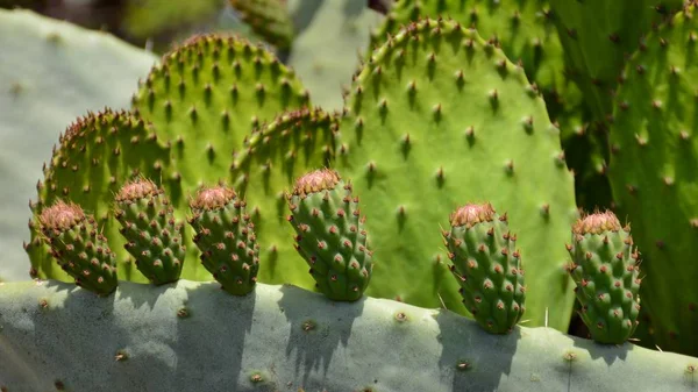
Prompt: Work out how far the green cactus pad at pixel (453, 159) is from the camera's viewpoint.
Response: 72.2cm

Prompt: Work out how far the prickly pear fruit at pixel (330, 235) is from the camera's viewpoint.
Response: 64.6cm

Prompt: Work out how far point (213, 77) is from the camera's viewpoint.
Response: 82.8cm

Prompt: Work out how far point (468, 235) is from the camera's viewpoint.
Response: 63.4cm

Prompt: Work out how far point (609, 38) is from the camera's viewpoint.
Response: 75.7cm

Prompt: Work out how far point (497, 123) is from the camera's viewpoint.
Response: 72.7cm

